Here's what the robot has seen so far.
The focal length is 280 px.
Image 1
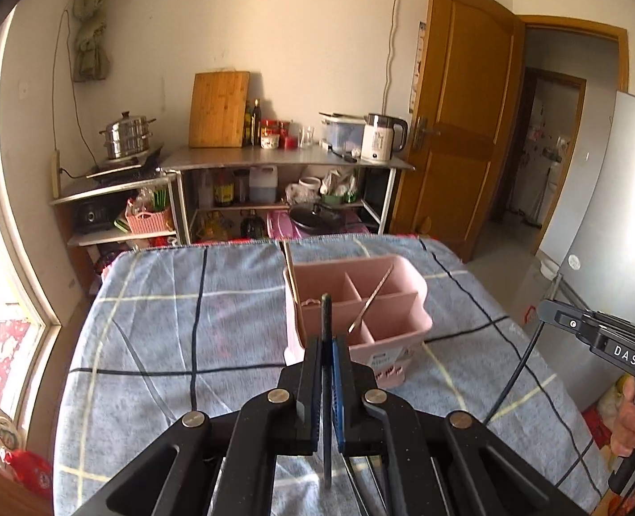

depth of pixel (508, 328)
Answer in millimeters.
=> 406 mm
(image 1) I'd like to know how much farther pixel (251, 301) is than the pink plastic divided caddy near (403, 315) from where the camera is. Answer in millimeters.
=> 124 mm
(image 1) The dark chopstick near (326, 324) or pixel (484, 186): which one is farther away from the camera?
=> pixel (484, 186)
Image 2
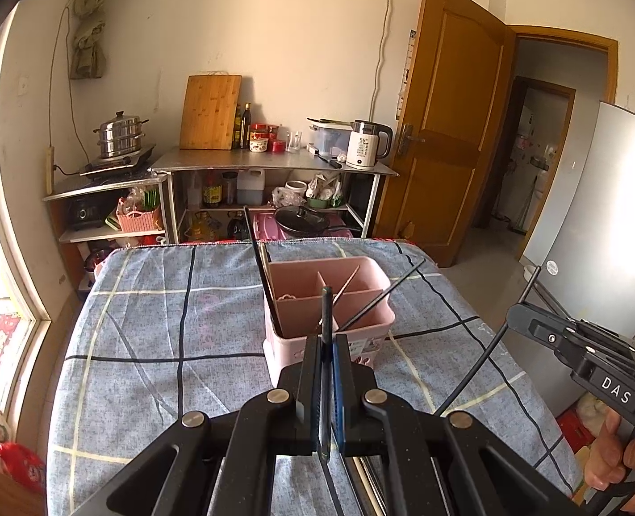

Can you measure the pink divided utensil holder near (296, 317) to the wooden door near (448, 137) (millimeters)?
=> 1554 mm
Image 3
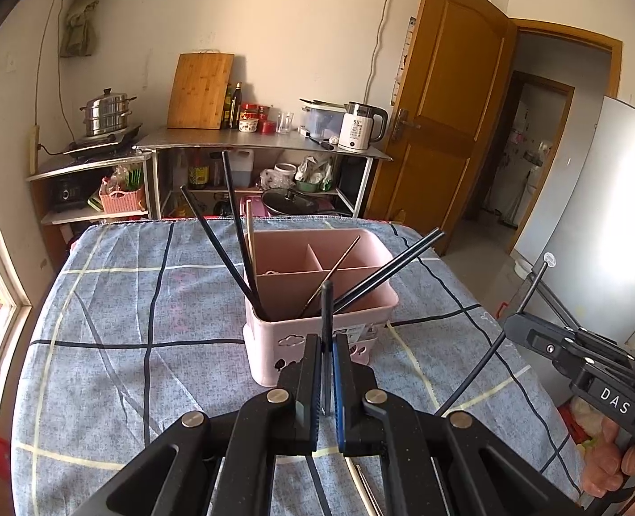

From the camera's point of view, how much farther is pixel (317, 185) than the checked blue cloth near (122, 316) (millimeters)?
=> 1284 mm
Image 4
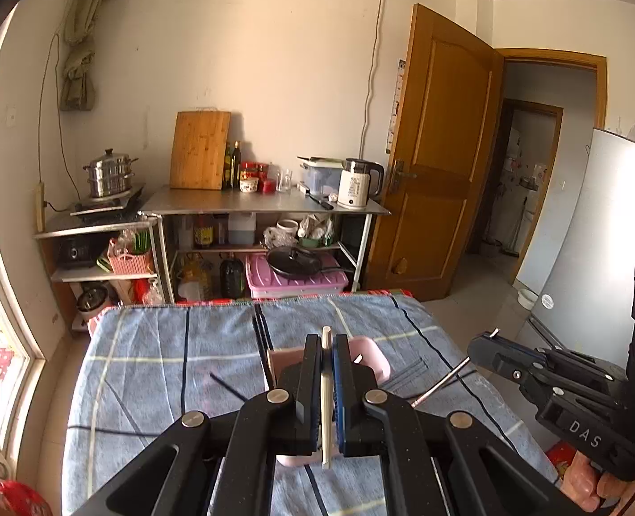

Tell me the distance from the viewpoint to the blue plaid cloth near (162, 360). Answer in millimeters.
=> 417 mm
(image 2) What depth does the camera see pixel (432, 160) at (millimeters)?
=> 1455 mm
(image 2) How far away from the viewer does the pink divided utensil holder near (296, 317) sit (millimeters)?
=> 316 mm
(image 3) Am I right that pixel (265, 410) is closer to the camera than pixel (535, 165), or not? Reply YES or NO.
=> YES
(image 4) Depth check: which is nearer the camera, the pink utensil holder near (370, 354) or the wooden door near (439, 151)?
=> the pink utensil holder
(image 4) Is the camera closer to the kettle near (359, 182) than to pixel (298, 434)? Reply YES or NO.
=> NO
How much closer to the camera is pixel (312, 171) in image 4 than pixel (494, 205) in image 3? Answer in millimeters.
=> 1635 mm
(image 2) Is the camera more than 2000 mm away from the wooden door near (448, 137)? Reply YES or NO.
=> NO
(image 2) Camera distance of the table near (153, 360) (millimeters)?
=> 325 mm
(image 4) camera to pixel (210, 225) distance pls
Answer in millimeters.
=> 1460 mm
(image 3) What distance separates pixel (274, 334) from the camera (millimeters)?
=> 231 mm
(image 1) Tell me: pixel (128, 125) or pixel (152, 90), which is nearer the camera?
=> pixel (128, 125)
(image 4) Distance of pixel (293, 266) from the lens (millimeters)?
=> 1419 mm
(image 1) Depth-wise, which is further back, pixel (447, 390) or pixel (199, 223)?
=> pixel (199, 223)
